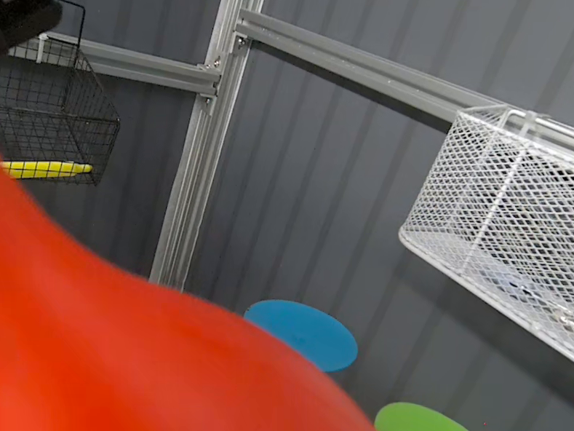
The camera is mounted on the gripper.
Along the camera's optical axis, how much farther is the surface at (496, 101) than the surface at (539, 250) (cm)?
12.6
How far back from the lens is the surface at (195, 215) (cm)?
83.0
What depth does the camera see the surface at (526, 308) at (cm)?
36.4
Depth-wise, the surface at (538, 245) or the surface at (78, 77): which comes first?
surface at (538, 245)
